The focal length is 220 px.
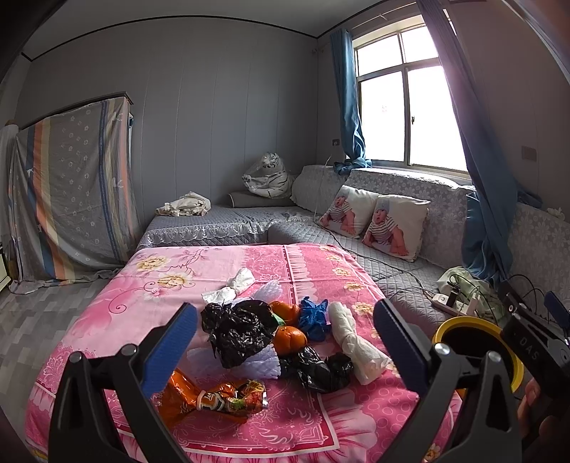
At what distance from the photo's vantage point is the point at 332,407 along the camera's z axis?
0.219 metres

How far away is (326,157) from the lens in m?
2.558

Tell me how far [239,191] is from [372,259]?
1.853m

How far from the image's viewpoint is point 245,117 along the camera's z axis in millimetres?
2238

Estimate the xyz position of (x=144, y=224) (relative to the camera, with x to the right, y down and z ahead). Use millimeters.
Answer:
(-1573, -197, 2074)

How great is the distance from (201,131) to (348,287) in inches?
91.99

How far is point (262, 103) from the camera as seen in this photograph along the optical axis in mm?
2254

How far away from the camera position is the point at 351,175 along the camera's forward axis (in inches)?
71.52

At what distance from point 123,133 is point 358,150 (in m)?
2.211

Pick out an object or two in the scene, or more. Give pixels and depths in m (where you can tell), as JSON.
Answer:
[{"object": "orange snack packet", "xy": [210, 395], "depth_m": 0.189}, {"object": "crumpled black bag", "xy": [239, 329], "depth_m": 0.259}, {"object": "white wrapper", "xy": [356, 344], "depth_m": 0.276}, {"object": "covered cabinet", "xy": [71, 192]}, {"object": "blue glove", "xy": [314, 319], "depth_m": 0.366}, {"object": "pink flowered cloth", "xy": [118, 313], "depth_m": 0.354}]

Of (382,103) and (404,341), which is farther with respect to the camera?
(382,103)

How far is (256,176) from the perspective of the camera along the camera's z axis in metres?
2.292

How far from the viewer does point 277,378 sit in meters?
0.269

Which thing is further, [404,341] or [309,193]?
[309,193]

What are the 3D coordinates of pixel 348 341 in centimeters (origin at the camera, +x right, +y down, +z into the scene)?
(9.5, 14.8, 29.3)

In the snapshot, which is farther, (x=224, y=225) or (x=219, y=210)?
(x=219, y=210)

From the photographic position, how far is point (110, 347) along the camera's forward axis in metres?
0.261

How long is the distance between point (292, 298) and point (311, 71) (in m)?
3.120
